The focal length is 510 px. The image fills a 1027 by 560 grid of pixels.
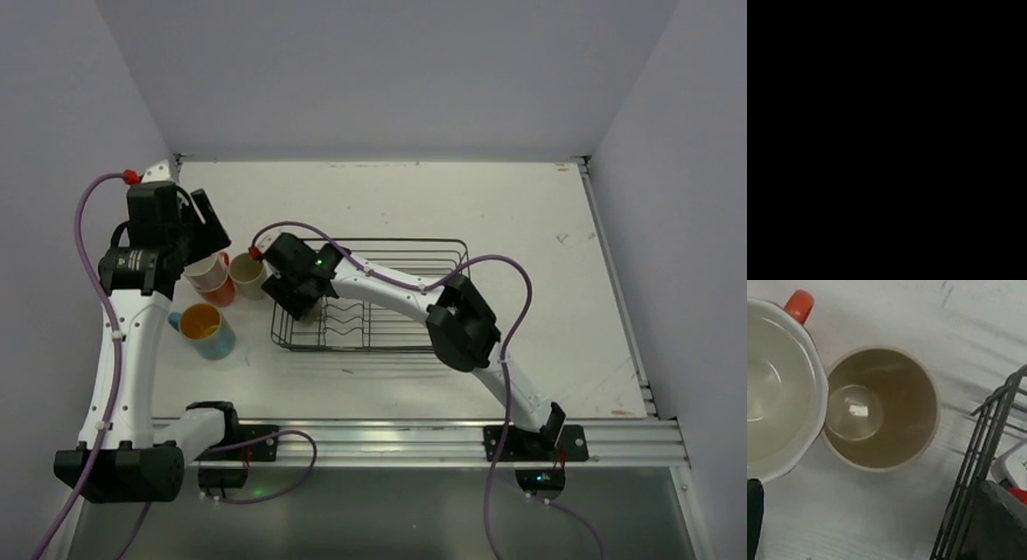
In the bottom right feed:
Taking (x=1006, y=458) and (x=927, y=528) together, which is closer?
(x=1006, y=458)

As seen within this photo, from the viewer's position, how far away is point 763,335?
226 millimetres

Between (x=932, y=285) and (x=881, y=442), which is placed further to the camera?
(x=932, y=285)

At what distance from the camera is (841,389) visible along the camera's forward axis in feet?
1.340

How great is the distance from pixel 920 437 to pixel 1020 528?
0.737 feet

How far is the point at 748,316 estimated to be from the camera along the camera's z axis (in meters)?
0.220

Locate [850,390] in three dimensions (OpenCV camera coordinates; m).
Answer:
(-0.030, -0.023, 0.410)

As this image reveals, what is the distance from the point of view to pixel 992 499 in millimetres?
132

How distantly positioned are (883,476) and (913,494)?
1.18 inches

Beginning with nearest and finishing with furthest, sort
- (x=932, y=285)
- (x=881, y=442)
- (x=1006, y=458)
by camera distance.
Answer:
(x=1006, y=458), (x=881, y=442), (x=932, y=285)

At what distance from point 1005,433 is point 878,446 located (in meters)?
0.122

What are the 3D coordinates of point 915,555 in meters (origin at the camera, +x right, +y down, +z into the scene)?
(0.023, 0.114, 0.422)

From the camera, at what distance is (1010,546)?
11.2 centimetres

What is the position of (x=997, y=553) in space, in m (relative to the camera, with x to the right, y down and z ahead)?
(0.027, 0.032, 0.122)

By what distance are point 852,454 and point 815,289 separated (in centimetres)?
13.7

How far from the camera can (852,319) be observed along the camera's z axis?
415mm

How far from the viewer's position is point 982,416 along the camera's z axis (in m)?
0.410

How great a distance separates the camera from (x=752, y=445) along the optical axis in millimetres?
241

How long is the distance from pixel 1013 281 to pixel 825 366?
18.2 centimetres

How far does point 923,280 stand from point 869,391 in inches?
4.18

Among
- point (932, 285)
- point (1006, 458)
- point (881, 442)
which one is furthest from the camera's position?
point (932, 285)

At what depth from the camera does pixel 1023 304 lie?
0.446 metres

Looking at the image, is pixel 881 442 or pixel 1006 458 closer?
pixel 1006 458
